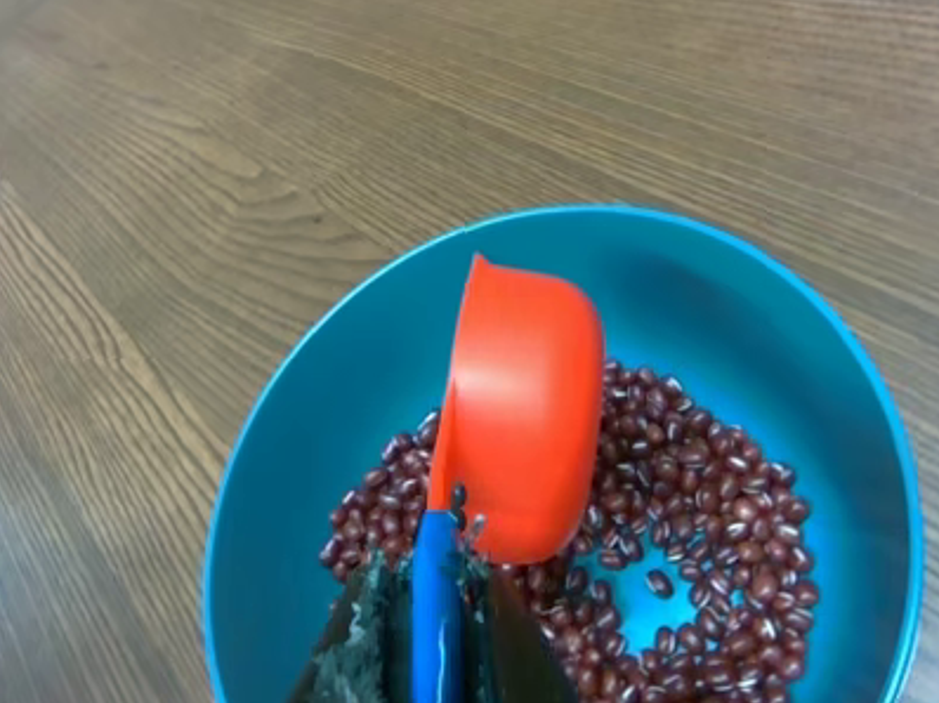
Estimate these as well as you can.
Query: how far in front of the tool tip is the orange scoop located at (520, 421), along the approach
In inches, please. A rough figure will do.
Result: Around 2 inches.
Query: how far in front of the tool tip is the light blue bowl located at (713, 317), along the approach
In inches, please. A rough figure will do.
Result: Around 5 inches.
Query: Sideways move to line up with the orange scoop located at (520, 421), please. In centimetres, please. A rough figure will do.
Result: 1 centimetre to the right.
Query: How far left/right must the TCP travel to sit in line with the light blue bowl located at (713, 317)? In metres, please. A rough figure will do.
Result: 0.07 metres to the right.
